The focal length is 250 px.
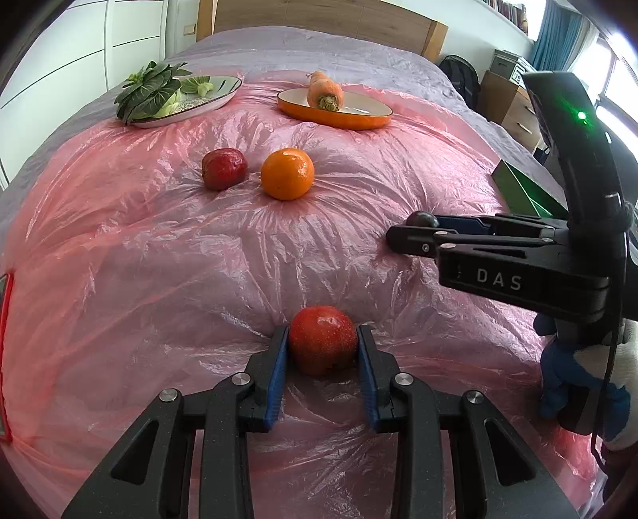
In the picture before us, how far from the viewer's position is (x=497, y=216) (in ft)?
0.474

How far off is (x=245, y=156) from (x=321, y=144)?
0.239ft

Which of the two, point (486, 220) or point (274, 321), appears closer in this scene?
point (274, 321)

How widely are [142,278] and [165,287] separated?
0.017 meters

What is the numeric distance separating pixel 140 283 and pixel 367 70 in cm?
90.7

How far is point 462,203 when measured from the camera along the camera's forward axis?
198 millimetres

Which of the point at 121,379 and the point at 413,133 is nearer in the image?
the point at 121,379

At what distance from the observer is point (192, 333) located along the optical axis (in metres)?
0.101

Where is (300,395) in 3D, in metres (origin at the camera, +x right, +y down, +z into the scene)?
(-0.009, 0.055, 0.098)

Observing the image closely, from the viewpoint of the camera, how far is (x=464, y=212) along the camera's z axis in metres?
0.189

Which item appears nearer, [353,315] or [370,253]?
[353,315]

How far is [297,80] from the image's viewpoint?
0.350 m

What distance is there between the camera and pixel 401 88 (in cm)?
55.1

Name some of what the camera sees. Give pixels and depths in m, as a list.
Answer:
- pink plastic sheet (160, 259): 0.117 m
- red apple (323, 343): 0.101 m

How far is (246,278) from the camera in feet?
0.416

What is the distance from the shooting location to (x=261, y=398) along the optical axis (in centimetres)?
7.1

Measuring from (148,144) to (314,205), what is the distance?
18.9 cm

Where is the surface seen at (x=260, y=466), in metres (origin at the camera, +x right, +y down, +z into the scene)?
(-0.024, 0.080, 0.074)
